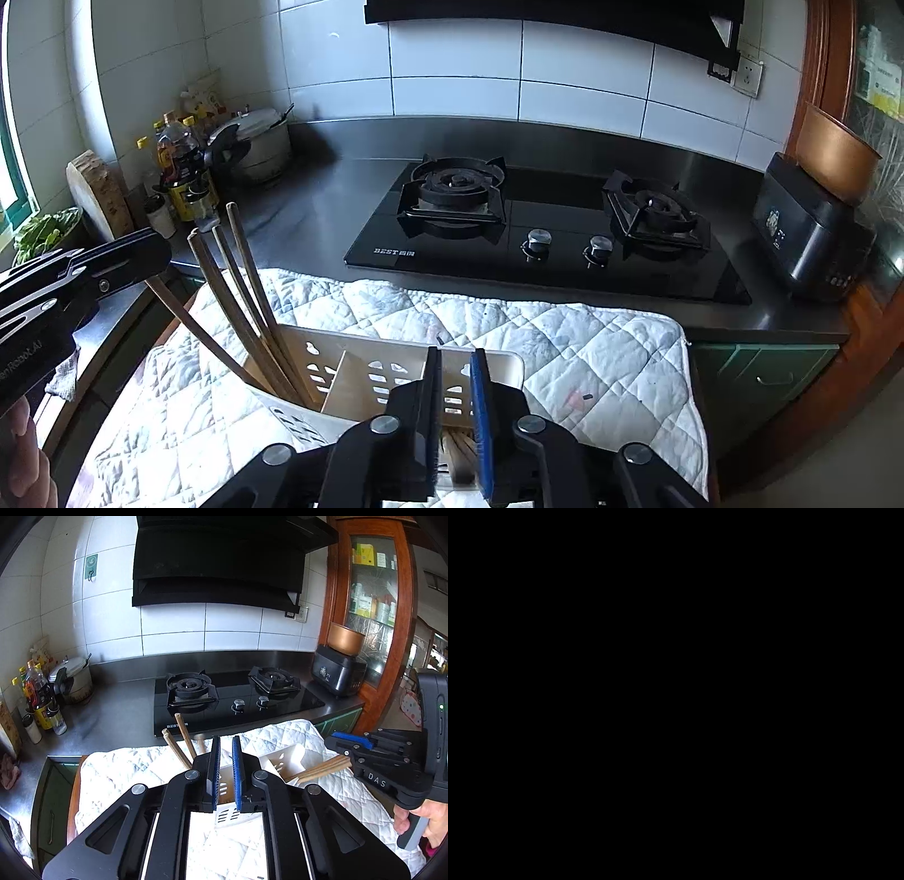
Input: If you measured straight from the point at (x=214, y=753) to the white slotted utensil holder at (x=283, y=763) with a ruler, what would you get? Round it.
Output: 26 cm
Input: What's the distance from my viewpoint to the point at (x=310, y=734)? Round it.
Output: 51 cm
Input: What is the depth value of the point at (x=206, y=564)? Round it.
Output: 60 cm
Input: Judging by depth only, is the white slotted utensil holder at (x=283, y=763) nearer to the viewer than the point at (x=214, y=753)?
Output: No
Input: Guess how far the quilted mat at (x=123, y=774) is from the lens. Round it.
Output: 34 cm
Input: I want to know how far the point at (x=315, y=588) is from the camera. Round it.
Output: 90 cm
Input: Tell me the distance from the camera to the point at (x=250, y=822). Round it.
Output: 28 cm
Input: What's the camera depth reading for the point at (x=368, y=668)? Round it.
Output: 83 cm
